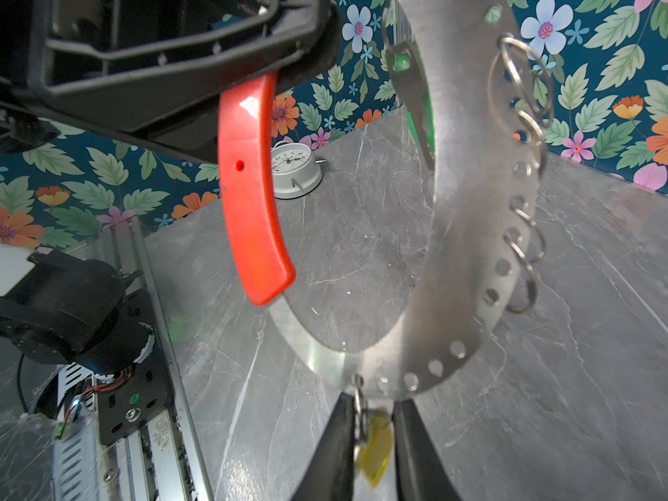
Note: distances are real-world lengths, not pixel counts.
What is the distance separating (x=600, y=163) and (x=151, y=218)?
906 millimetres

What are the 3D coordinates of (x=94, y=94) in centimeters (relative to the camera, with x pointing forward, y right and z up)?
(8.6, -6.5, 4.0)

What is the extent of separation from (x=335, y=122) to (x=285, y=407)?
65.5cm

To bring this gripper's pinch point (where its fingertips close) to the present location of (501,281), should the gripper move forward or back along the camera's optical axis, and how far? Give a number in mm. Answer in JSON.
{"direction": "back", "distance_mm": 26}

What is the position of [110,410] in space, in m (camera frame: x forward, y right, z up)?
(0.361, -0.246, -0.167)

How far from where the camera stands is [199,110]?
10.1 cm

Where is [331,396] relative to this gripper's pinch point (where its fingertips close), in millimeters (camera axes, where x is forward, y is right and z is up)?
(226, -12, -104)

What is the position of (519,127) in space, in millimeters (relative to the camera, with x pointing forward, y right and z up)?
(64, 47, 29)

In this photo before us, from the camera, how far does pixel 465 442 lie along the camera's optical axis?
263 mm

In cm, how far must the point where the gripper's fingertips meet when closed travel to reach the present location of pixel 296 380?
26.9

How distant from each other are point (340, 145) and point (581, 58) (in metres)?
0.481

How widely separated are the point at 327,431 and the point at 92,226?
70.5 cm

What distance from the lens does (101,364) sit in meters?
0.361

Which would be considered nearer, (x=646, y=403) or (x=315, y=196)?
(x=646, y=403)

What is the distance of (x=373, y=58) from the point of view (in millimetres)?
718

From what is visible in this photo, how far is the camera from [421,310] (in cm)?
7.7

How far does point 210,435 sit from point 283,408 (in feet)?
0.260

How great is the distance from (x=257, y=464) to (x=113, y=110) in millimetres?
316

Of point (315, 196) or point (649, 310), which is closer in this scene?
point (649, 310)

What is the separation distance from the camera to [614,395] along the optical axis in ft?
0.824

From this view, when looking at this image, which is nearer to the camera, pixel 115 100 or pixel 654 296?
pixel 115 100

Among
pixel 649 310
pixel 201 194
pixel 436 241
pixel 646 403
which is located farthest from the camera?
pixel 201 194

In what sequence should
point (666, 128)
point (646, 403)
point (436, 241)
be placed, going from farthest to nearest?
point (666, 128) → point (646, 403) → point (436, 241)

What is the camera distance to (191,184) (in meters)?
0.657

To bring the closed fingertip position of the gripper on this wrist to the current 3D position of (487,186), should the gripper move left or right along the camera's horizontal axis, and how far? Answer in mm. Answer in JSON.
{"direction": "right", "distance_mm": 27}

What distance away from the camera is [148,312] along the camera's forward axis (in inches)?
17.86

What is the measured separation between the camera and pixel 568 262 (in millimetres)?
351
